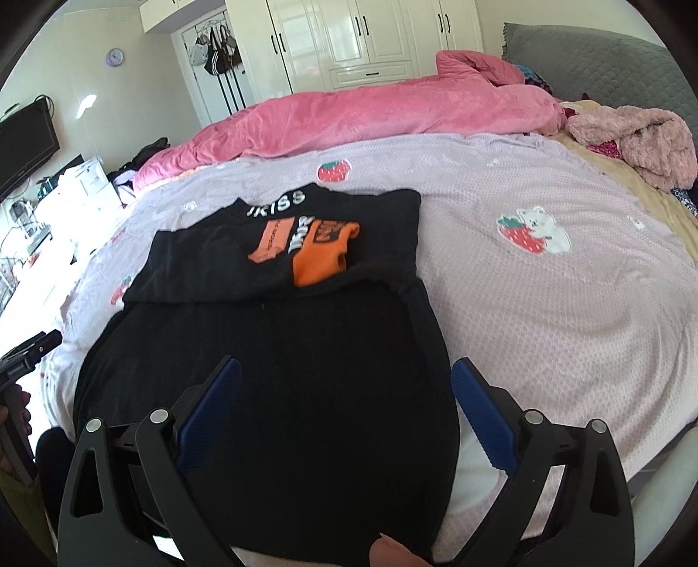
The estimated depth of the surface at (235, 424) from the camera is 16 centimeters.
The actual distance between the half-folded black shirt at (279, 349) and the surface at (235, 424) is close to 7 centimeters.
The half-folded black shirt at (279, 349) sits 20 centimeters from the camera.
Depth comparison of the surface at (435, 311) and the surface at (490, 264): the farther is the surface at (490, 264).
The distance from the camera to the surface at (380, 102) comes out to 45 centimeters.
From where the picture was taken, the surface at (209, 170) is about 61 centimeters away.
Straight-line distance, the surface at (388, 221) to the surface at (490, 264): 12 centimeters.
Looking through the camera, the surface at (403, 322) is about 19 centimeters away.
